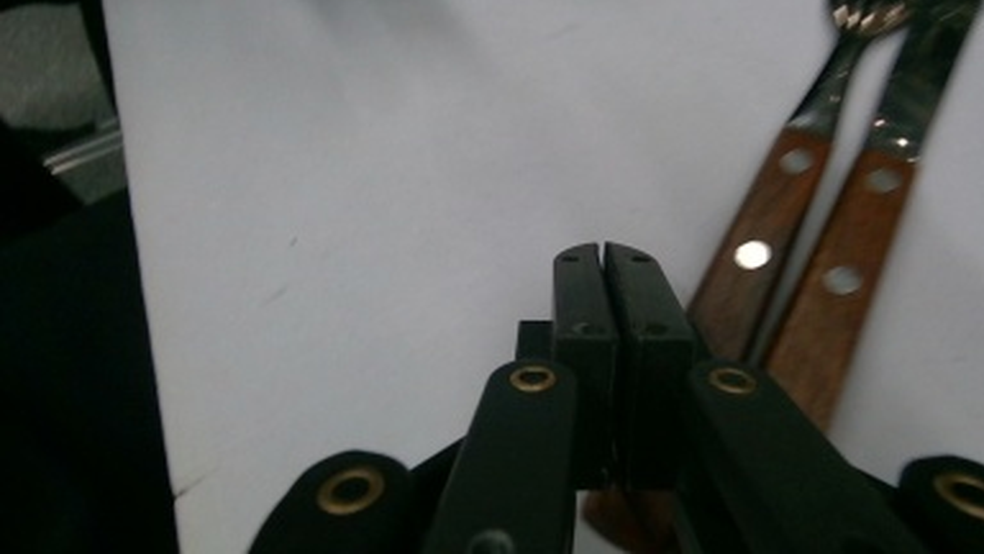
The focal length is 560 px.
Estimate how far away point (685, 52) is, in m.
0.156
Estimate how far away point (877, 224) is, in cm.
11.4
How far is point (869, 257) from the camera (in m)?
0.111
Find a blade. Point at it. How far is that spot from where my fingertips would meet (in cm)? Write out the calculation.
Where the fingertips would meet: at (586, 289), depth ≈ 11.2 cm
Blade: at (949, 6), depth ≈ 14.7 cm
Forward = object depth - fingertip depth = 14.7 - 11.2 = 3.5 cm
Right of the fingertips ≈ 10.0 cm
Down from the fingertips ≈ -7.3 cm
Distance = √(forward² + right² + down²) = √(3.5² + 10.0² + (-7.3)²) = 12.9 cm
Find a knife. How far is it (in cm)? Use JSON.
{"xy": [805, 357], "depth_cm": 10.2}
